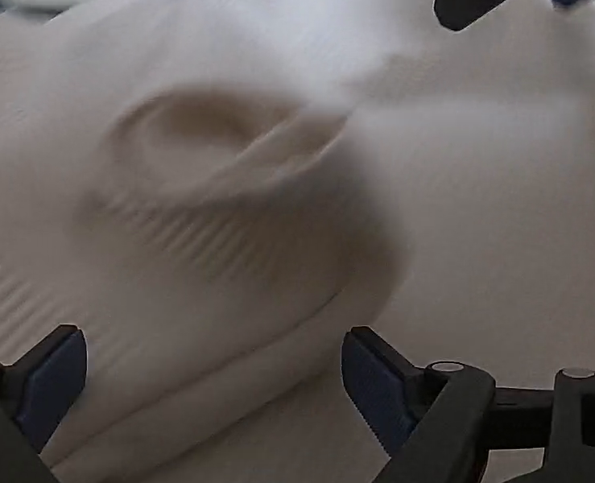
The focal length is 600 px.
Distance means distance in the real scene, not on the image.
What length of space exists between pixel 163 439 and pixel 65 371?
53 mm

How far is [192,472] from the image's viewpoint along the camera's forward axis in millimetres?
165

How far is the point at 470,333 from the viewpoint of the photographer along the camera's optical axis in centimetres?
18.8

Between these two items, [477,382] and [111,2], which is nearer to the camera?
[477,382]

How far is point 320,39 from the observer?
293 mm

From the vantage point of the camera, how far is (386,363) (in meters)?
0.120

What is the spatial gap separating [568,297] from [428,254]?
0.053 meters

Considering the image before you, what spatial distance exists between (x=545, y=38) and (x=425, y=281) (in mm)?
176

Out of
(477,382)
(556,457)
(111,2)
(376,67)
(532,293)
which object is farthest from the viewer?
(111,2)

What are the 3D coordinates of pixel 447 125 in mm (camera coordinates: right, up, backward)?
(64, 48, -247)

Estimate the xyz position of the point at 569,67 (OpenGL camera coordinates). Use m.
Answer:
(0.141, 0.084, -0.274)

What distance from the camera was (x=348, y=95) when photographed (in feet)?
0.853

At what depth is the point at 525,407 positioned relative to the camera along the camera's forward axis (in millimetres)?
92

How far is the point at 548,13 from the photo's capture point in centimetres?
30.7

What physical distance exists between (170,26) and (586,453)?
299 millimetres

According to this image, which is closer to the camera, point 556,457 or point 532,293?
point 556,457

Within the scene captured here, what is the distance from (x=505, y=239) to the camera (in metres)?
0.210

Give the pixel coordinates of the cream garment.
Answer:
[212,178]
